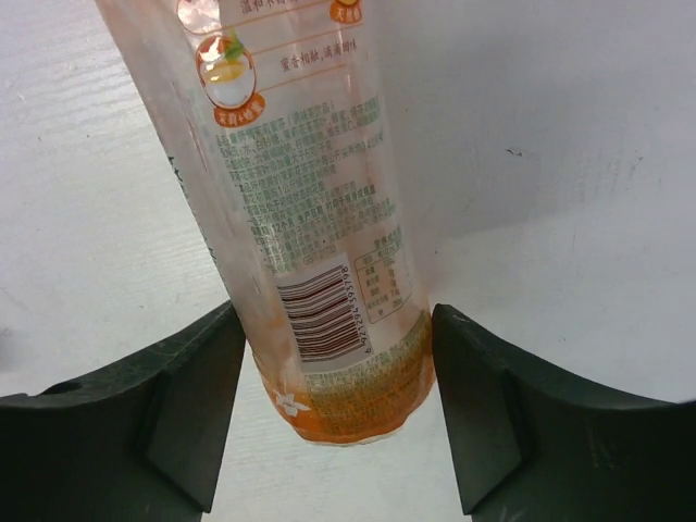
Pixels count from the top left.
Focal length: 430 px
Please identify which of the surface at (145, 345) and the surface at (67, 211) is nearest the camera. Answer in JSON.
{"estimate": "surface at (67, 211)"}

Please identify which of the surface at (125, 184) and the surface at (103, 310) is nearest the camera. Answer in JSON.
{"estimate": "surface at (125, 184)"}

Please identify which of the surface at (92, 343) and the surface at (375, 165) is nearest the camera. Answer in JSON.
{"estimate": "surface at (375, 165)"}

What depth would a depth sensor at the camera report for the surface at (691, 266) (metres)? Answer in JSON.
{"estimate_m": 0.182}

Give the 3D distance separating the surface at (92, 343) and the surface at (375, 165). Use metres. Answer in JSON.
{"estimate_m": 0.166}

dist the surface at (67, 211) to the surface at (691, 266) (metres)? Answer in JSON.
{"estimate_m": 0.259}

